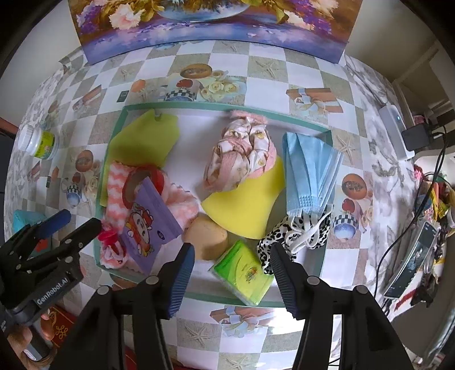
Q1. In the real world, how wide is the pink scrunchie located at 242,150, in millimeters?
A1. About 56 mm, judging by the image.

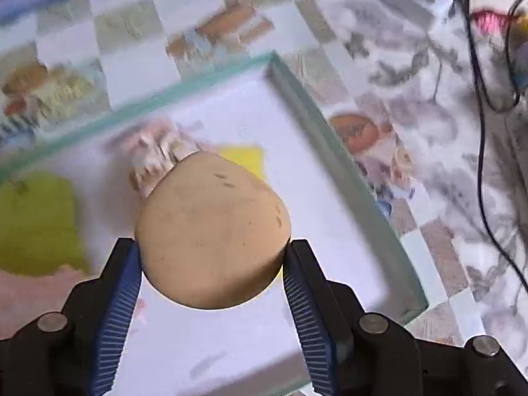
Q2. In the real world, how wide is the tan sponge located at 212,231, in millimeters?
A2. About 47 mm, judging by the image.

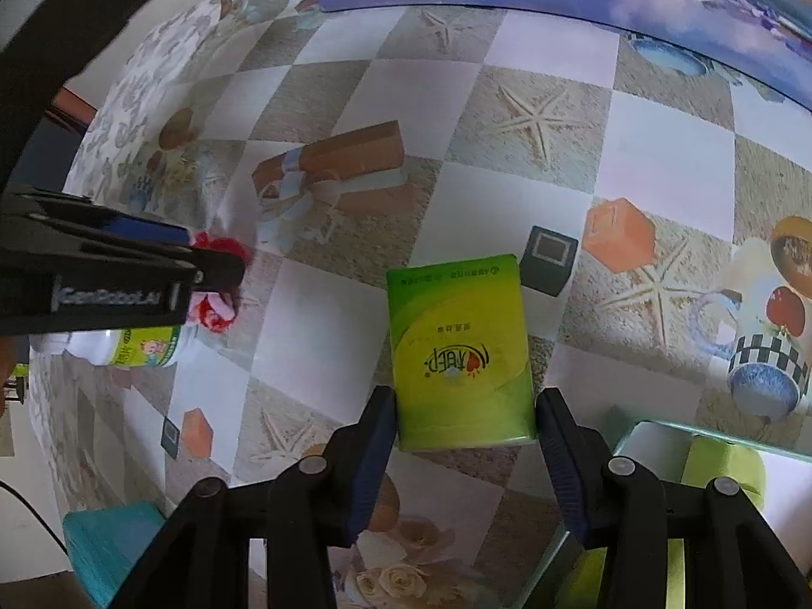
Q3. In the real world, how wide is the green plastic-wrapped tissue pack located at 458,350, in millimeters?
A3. About 45 mm, judging by the image.

